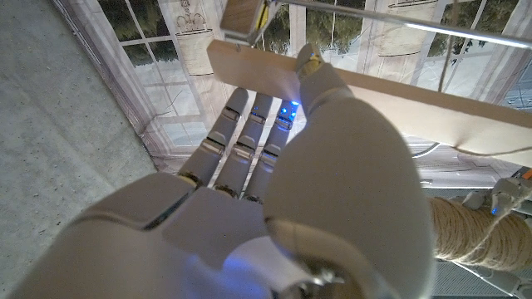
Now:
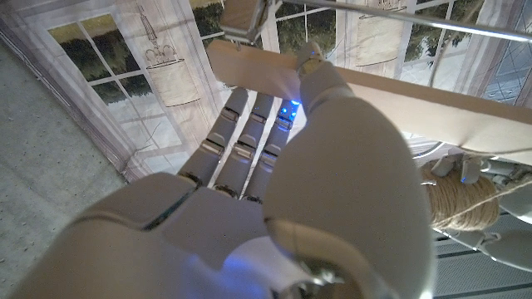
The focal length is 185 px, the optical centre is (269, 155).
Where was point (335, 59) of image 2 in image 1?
[358, 46]
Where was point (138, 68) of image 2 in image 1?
[168, 33]
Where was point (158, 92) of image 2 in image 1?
[183, 60]
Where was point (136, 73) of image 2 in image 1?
[165, 38]
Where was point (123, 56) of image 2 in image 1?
[155, 20]
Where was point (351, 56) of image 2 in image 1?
[374, 45]
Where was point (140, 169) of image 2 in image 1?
[158, 133]
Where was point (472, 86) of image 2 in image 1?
[492, 90]
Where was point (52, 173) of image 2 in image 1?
[80, 125]
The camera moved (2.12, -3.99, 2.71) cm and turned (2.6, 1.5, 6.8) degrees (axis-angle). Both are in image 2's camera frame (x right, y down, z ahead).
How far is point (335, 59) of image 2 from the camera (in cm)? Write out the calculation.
Match in image 1: (358, 46)
Lens distortion: small, but non-square pixels can throw off triangulation
Depth ≈ 51.0 cm
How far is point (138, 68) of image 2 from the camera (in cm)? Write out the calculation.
Match in image 1: (168, 33)
Lens distortion: small, but non-square pixels can throw off triangulation
Depth ≈ 50.8 cm
